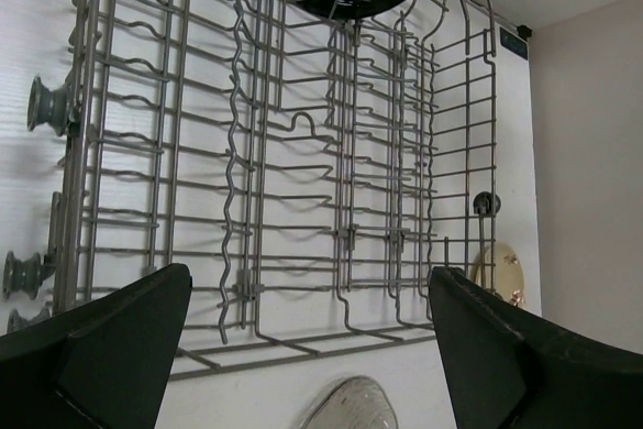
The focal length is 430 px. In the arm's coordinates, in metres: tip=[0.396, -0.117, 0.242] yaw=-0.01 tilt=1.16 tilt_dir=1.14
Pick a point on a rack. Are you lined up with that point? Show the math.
Rack: at (268, 145)
Spot straight below the gripper: (107, 272)
Gap right in the image ~ 0.137 m
Gap up in the image ~ 0.122 m
Image right, in the arm's axes = (cos(yaw), sin(yaw)) = (cos(-0.01), sin(-0.01)) = (1.000, -0.010)
Image up, in the arm's axes = (-sin(yaw), cos(yaw)) = (0.010, 1.000)
Move = gap right * image right + gap up * image up = 0.137 * (1.000, -0.010) + 0.122 * (0.010, 1.000) = (0.138, 0.121) m
New position = tip + move = (0.396, -0.117) + (0.138, 0.121) = (0.534, 0.004) m
Distance to move = sqrt(0.138**2 + 0.121**2) = 0.184 m
Lined up (within 0.02 m)? 0.184 >= 0.02, so no
